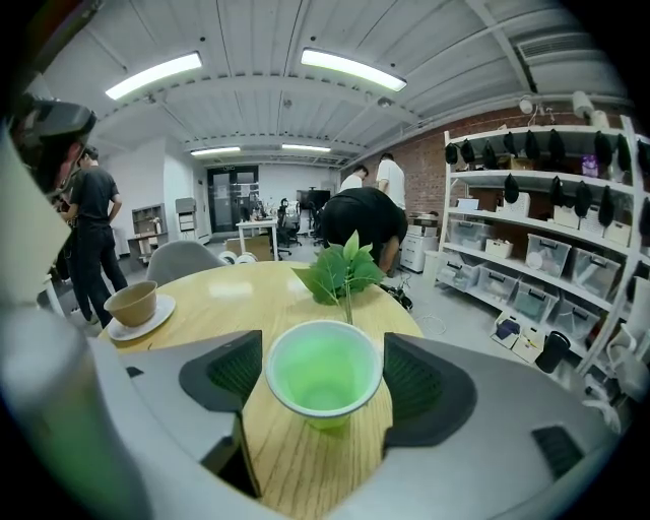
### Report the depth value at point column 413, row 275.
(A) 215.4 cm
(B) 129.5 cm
A

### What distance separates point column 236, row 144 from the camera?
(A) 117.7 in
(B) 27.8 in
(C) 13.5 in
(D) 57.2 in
A

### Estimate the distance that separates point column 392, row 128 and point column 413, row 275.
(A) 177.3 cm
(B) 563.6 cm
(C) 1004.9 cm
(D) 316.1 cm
D

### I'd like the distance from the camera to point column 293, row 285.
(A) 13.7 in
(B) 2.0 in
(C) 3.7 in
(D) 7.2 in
A

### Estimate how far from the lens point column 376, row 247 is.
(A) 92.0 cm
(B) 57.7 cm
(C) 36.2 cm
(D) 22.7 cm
A

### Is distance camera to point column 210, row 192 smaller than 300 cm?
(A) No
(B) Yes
A

